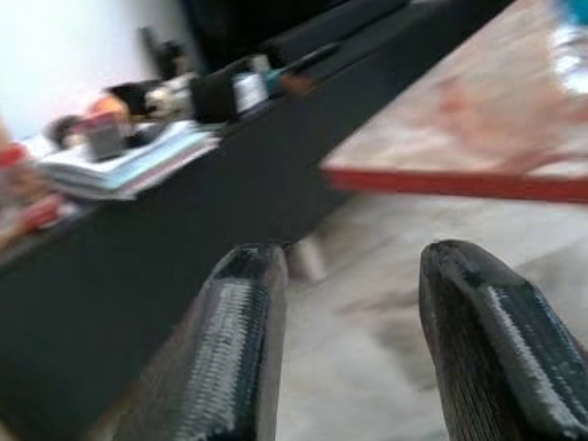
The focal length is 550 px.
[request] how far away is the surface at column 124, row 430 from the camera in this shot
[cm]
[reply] 6.1 cm.
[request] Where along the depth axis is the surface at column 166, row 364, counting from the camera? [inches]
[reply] 2.6 in.
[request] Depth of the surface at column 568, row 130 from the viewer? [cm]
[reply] 32.1 cm.
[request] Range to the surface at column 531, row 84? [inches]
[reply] 15.9 in.
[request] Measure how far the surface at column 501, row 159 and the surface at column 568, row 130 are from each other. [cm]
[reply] 4.8 cm.
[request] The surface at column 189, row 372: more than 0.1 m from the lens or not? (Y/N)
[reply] N.
